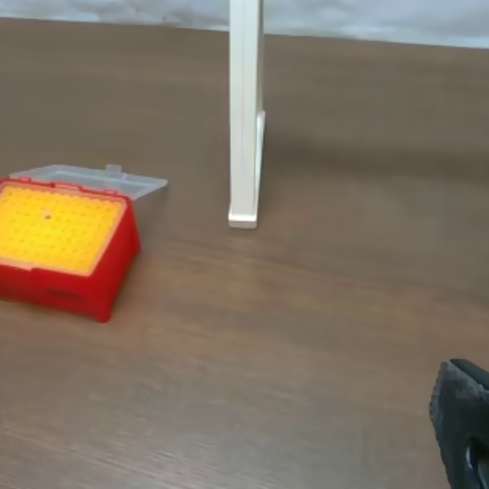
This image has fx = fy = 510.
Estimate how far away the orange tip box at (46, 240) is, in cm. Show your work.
Real size ≈ 9.8 cm
Edges: (34, 302), (58, 184)
Apparent size = √((58 - 34)² + (302 - 184)²) = 120 px
Depth = focal length · real size / apparent size = 510 · 9.8 / 120 = 41.6 cm
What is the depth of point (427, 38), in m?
0.68
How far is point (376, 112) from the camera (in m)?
0.58
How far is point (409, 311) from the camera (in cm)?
39.5
